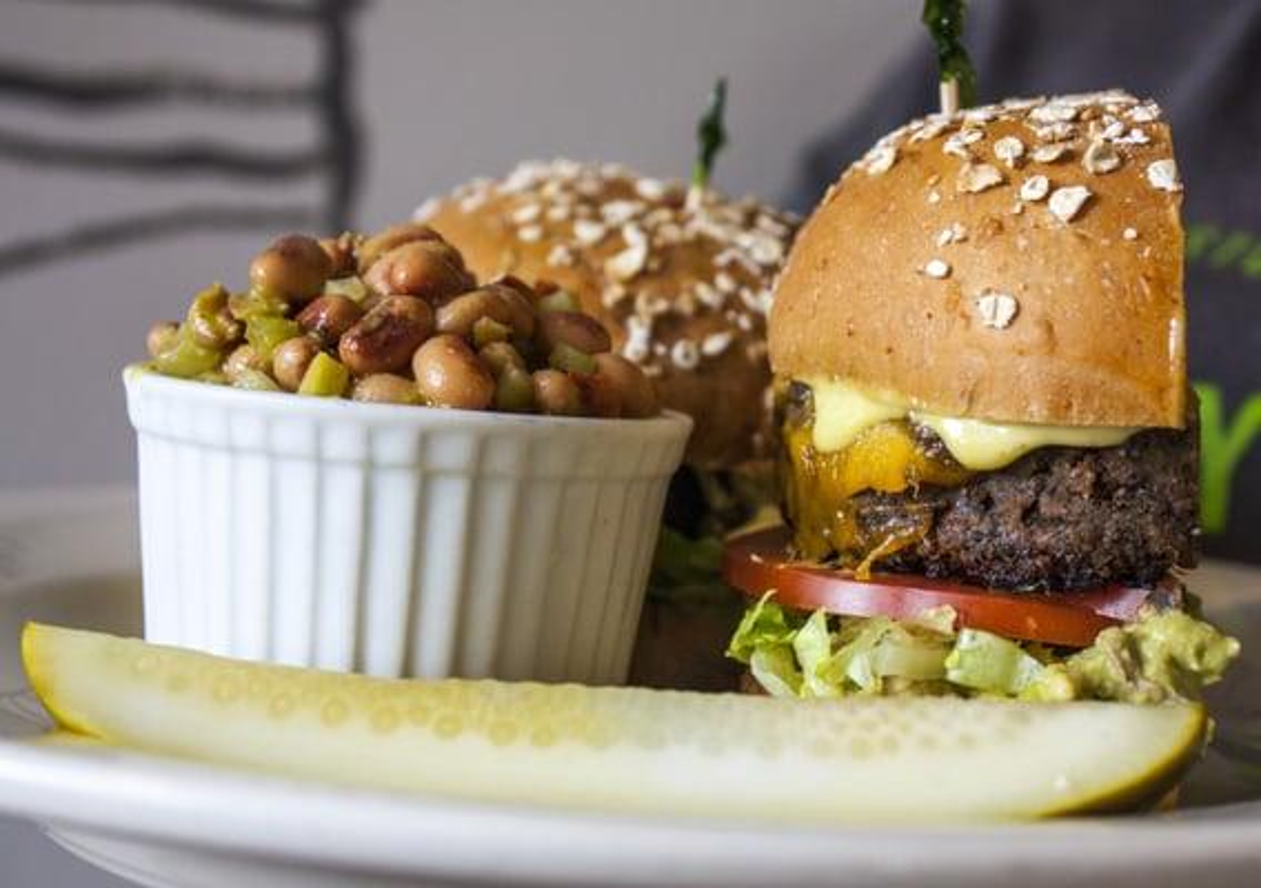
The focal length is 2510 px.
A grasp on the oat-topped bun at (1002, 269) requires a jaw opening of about 0.058 m.
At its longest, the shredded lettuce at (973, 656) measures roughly 0.069 m.
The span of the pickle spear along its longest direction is 0.142 m.
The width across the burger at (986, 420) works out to 0.060 m.
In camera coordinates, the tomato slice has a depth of 0.355 m.
